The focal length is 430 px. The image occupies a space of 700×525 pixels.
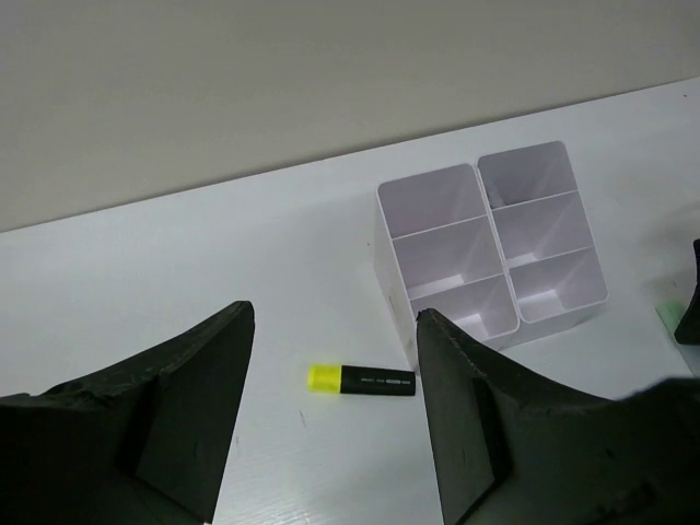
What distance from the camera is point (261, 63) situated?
17.07 inches

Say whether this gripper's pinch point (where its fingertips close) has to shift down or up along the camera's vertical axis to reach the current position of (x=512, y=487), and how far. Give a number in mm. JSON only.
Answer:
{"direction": "down", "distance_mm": 17}

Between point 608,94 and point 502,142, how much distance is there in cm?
20.6

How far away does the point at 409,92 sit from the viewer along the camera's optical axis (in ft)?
1.726

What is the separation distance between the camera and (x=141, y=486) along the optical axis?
73 mm

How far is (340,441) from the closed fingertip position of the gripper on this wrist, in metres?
0.292

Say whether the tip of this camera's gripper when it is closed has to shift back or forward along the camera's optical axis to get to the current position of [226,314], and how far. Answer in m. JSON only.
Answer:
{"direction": "back", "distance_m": 0.020}

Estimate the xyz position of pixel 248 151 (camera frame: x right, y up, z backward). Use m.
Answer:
(-0.125, 0.142, -0.530)

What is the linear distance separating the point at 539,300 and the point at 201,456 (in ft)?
1.445

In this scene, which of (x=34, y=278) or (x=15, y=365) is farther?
(x=34, y=278)

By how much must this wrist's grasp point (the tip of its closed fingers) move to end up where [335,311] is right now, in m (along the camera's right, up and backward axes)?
(-0.010, -0.032, -0.318)

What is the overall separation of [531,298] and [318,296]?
0.232 meters

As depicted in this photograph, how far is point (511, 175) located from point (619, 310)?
0.643ft

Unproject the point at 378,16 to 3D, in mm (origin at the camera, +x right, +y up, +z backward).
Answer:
(29, 250, -428)

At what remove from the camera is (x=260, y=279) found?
48.7 centimetres

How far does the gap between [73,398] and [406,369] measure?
1.286ft

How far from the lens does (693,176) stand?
1.839ft

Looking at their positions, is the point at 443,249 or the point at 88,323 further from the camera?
the point at 88,323

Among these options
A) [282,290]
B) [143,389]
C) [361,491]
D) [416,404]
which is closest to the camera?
[143,389]

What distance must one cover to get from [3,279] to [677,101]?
3.064 feet

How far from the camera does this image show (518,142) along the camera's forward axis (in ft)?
1.942

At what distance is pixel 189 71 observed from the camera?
0.418m

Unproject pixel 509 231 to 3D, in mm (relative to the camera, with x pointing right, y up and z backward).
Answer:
(162, 36, -436)

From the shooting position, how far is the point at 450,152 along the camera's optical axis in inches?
22.94

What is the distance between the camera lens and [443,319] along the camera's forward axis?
12.5cm

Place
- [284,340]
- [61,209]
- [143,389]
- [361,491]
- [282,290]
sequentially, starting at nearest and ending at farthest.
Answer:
1. [143,389]
2. [361,491]
3. [284,340]
4. [282,290]
5. [61,209]

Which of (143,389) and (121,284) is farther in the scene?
(121,284)
